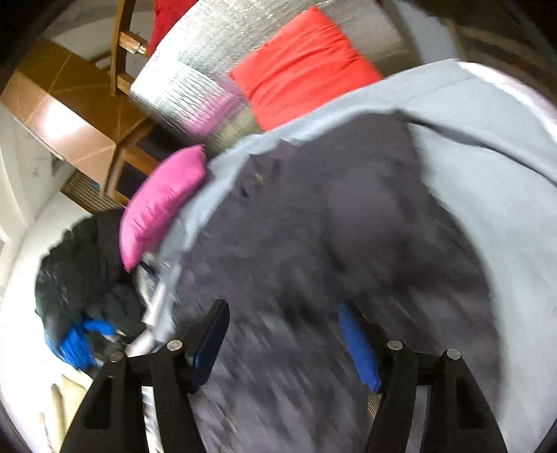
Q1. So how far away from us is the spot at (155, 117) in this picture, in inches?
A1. Approximately 28.5 inches.

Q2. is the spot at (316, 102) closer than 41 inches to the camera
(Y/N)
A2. Y

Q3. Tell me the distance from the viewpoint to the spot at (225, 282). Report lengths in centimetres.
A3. It's about 29.6 centimetres away.

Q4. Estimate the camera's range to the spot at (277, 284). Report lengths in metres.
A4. About 0.225 metres from the camera.

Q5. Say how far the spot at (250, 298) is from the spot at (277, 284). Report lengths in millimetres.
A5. They're about 45 millimetres apart.

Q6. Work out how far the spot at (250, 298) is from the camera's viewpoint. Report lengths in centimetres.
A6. Maybe 24.7 centimetres.

